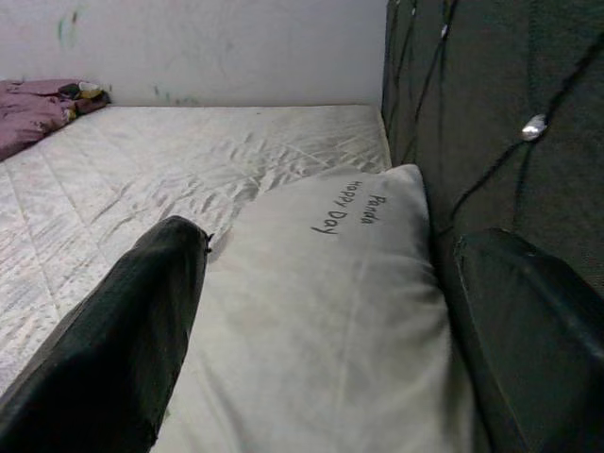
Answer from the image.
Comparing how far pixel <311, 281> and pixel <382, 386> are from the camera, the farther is pixel <311, 281>.
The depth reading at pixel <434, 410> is 28 centimetres.
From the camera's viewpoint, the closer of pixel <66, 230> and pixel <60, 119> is pixel <66, 230>.
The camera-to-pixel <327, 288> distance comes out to 38 centimetres.
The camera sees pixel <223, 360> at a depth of 34 centimetres.
